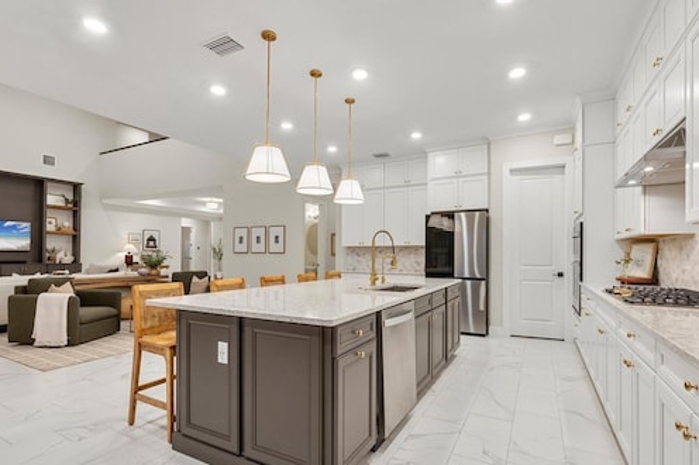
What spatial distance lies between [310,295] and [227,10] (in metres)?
2.07

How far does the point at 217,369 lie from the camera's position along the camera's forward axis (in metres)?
2.08

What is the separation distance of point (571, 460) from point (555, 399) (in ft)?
3.18

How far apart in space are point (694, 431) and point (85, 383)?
14.0 ft

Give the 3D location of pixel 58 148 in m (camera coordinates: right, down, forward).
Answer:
(-7.65, -2.18, 10.05)

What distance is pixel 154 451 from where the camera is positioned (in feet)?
7.35

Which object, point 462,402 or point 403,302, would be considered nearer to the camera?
point 403,302

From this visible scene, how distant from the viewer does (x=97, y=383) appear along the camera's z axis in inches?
135

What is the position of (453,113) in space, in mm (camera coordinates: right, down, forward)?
(1262, -1430, 4508)

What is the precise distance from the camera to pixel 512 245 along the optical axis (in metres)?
5.21

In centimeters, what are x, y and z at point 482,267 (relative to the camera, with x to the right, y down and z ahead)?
(191, 50, 523)

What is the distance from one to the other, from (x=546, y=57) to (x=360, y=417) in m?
3.27

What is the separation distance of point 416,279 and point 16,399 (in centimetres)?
388

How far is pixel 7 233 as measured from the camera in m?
8.95

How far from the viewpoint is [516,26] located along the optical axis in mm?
2782

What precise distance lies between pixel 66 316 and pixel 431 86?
5.13 m

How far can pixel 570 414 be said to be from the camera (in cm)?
270

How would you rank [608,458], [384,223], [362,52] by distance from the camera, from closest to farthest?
1. [608,458]
2. [362,52]
3. [384,223]

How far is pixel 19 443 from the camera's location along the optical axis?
235 cm

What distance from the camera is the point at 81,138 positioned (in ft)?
34.7

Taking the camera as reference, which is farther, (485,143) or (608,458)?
(485,143)

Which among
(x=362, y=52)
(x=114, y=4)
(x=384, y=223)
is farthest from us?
(x=384, y=223)

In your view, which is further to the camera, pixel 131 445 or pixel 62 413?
pixel 62 413
